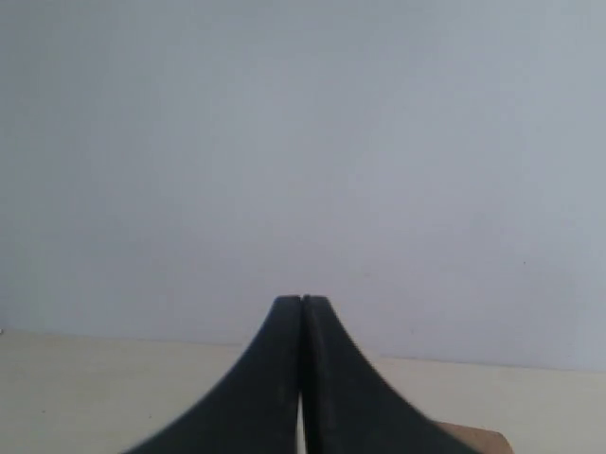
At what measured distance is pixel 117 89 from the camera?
62.1 centimetres

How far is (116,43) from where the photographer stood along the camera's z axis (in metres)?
0.608

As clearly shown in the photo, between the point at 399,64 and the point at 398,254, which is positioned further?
the point at 398,254

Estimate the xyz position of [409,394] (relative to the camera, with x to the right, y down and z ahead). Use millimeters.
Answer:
(143, 250, 621)

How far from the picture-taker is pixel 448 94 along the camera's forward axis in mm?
637

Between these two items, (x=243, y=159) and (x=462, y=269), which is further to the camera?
(x=462, y=269)

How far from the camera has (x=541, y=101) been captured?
0.644m

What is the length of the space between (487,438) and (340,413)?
364 mm

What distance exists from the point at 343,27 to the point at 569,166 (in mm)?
373

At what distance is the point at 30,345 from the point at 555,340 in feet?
2.517

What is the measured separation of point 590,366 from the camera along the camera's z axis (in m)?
0.729

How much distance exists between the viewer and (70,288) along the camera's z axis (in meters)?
0.674

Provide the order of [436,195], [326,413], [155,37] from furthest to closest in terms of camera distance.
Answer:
[436,195] > [155,37] > [326,413]

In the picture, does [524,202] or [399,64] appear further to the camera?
[524,202]

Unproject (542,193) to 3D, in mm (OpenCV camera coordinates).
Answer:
(344, -18, 672)

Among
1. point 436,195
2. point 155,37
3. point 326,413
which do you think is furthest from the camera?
point 436,195

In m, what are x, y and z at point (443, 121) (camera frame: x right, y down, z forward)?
(0.196, -0.116, 0.645)

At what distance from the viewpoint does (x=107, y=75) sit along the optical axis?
616 millimetres

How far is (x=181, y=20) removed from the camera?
60.5 centimetres

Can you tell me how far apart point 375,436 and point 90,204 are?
2.173ft

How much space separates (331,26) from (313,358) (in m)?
0.589

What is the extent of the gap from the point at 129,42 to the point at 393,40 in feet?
1.131

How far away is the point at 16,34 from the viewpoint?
1.968ft
